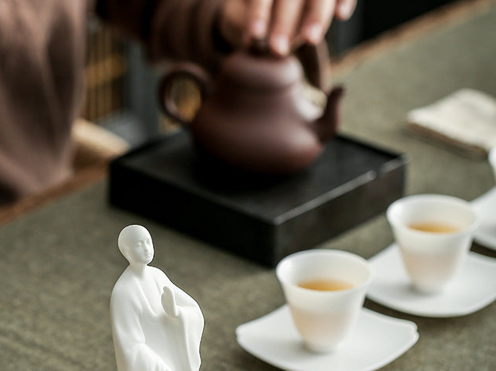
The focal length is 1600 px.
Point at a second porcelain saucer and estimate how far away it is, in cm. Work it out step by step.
Location: (337, 363)
Opposite edges: (237, 341), (412, 344)
Apparent size = sqrt((412 - 237)^2 + (344 - 341)^2) = 175 px
True size: about 10.5 cm
Depth = focal length * true size / apparent size = 1600 * 10.5 / 175 = 96.0 cm
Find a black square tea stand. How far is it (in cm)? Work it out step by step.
Location: (257, 198)
Opposite edges: (109, 193), (400, 196)
Apparent size = sqrt((400 - 109)^2 + (196 - 193)^2) = 291 px
True size: about 20.2 cm
Depth = focal length * true size / apparent size = 1600 * 20.2 / 291 = 111.1 cm
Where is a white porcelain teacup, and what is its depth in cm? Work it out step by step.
Location: (324, 295)
Opposite edges: (322, 249), (325, 352)
Apparent size = sqrt((325 - 322)^2 + (352 - 249)^2) = 103 px
True size: about 6.1 cm
Depth = focal length * true size / apparent size = 1600 * 6.1 / 103 = 94.8 cm
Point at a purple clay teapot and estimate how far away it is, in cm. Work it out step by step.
Location: (259, 109)
Opposite edges: (161, 106), (337, 111)
Apparent size = sqrt((337 - 161)^2 + (111 - 106)^2) = 176 px
True size: about 12.0 cm
Depth = focal length * true size / apparent size = 1600 * 12.0 / 176 = 109.1 cm
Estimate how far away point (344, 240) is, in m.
1.103
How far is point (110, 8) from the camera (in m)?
1.460
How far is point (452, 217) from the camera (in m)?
1.027
